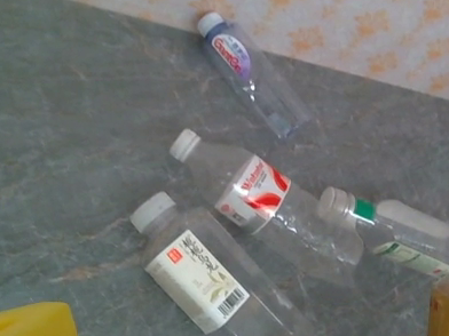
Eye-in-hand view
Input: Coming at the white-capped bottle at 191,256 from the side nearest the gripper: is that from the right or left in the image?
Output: right
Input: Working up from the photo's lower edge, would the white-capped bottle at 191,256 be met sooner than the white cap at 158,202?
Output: yes
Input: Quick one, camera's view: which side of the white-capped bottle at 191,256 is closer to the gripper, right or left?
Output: right
